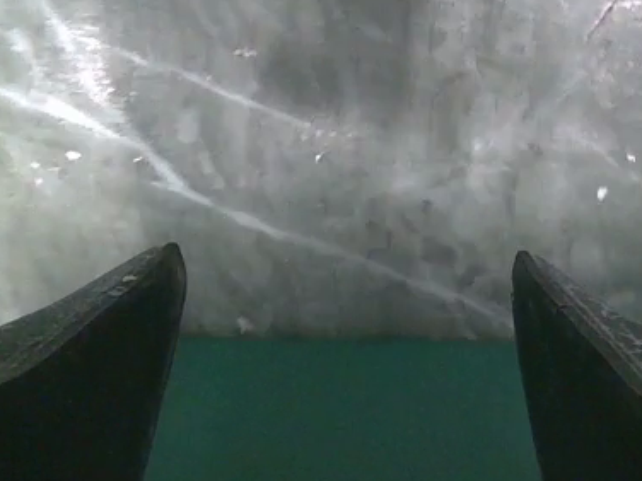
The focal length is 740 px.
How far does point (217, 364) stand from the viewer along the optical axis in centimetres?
19.6

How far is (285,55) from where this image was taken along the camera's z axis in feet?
0.52

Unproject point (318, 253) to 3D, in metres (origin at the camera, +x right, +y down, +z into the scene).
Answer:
(0.000, 0.003, 0.189)

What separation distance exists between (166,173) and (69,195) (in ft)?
0.09

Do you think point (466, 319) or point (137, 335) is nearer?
point (137, 335)

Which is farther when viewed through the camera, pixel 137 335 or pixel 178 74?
pixel 178 74

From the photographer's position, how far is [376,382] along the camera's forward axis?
189 millimetres

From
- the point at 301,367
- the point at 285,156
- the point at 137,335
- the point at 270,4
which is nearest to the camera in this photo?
the point at 137,335

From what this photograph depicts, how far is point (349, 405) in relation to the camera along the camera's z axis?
0.595 feet

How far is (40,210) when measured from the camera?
0.617 feet

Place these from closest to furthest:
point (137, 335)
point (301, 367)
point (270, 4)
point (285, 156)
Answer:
point (137, 335) < point (270, 4) < point (285, 156) < point (301, 367)

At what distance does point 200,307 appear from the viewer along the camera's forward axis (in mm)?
202

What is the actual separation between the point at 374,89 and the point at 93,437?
0.304 feet

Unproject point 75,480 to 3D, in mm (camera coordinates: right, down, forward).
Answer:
(-32, 32, 103)

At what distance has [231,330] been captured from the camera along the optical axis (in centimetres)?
20.6

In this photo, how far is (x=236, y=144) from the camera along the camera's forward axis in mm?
173

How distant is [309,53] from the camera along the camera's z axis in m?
0.16

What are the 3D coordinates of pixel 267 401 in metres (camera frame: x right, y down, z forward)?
(-0.013, 0.039, 0.183)

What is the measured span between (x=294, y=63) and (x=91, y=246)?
74 mm

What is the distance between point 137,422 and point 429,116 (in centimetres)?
8.8

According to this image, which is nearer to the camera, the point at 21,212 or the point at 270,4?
the point at 270,4

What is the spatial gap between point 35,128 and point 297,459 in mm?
96
